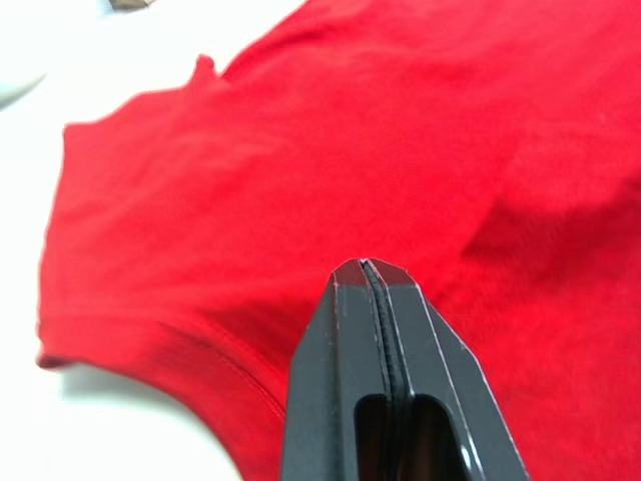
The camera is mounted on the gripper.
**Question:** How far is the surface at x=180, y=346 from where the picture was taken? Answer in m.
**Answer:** 0.126 m

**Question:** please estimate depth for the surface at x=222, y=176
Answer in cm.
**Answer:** 19.0 cm

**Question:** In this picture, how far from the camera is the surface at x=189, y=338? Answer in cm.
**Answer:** 12.6 cm

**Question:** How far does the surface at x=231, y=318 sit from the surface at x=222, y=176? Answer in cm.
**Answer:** 8.5 cm

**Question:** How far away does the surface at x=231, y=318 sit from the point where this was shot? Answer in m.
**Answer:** 0.129 m

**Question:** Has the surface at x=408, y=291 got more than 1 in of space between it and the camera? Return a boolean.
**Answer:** true

